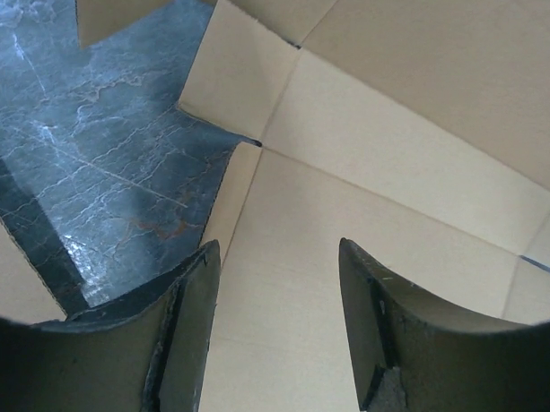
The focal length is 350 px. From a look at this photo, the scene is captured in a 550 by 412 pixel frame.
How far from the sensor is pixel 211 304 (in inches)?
5.22

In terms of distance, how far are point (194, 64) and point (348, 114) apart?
0.099 meters

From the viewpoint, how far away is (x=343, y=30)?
0.214 meters

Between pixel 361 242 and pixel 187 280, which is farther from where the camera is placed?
pixel 361 242

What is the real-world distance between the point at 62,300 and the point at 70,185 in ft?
0.196

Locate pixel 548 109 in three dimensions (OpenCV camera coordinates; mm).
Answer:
(206, -73, 256)

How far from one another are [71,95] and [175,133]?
0.177 ft

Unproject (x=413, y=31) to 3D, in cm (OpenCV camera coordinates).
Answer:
(8.9, -11.2, 22.2)

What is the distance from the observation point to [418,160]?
0.246 metres

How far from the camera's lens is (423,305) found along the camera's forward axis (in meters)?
0.080

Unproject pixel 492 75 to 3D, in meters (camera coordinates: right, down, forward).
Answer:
(0.152, -0.091, 0.240)

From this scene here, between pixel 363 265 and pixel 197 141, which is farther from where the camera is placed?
pixel 197 141

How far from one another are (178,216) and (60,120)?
0.076 metres

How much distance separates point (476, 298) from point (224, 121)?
240 millimetres

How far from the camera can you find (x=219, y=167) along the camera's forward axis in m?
0.209

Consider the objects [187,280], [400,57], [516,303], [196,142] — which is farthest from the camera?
[516,303]

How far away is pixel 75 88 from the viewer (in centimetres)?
18.1

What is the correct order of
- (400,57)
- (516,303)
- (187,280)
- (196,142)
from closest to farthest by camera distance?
(187,280)
(196,142)
(400,57)
(516,303)

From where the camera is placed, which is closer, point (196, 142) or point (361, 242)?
point (196, 142)

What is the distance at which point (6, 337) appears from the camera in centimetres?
4.0

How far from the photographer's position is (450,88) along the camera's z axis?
0.240m

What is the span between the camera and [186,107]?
0.654 feet

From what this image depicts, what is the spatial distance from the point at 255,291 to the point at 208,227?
49 mm
